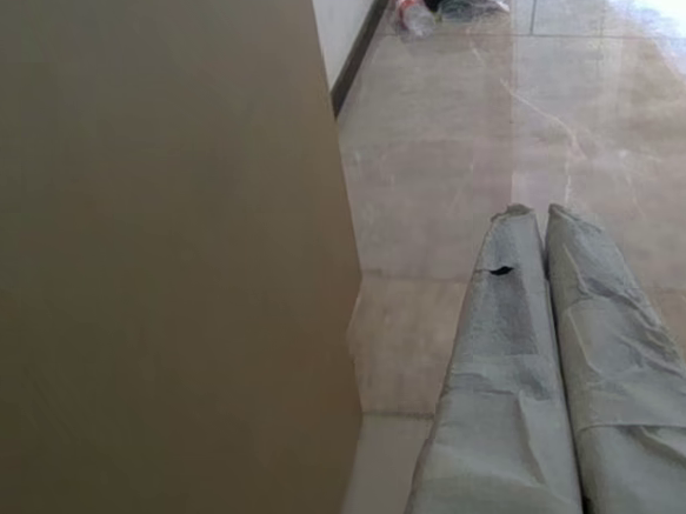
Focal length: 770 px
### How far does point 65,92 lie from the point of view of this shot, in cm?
38.3cm

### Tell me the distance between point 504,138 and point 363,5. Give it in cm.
50.8cm

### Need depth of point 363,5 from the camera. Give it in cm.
168.0cm

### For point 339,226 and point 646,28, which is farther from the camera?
point 646,28

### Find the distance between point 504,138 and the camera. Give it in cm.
137.6cm

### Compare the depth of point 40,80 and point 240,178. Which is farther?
point 240,178

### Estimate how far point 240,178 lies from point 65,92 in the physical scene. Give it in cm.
20.7cm

